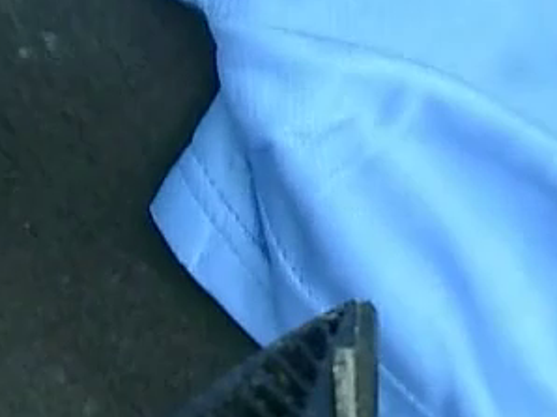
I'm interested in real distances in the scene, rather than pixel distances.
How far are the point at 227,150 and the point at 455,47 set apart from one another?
0.06 metres

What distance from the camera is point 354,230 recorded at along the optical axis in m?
0.18

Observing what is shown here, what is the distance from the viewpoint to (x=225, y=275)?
200 millimetres

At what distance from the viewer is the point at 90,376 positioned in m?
0.23

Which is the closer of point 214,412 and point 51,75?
point 214,412

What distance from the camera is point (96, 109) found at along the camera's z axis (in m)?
0.20

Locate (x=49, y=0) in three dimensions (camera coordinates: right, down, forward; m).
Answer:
(-0.048, -0.045, 0.193)

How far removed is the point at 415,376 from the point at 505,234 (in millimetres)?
38

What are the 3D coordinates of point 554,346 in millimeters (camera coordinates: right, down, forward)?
(64, 33, 192)

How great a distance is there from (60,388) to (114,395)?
0.046ft

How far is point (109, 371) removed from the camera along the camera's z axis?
0.23m

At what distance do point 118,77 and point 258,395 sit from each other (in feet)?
0.35

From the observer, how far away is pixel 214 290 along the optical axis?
0.20 metres

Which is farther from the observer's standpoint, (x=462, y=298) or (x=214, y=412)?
(x=462, y=298)

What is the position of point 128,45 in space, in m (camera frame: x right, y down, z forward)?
(-0.032, -0.036, 0.194)

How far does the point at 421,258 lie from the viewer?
182 mm

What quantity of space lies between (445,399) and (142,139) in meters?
0.09

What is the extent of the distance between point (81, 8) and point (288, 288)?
75mm

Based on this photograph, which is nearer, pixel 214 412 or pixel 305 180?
pixel 214 412

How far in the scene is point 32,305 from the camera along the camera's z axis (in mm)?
225

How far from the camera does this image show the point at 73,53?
197 millimetres
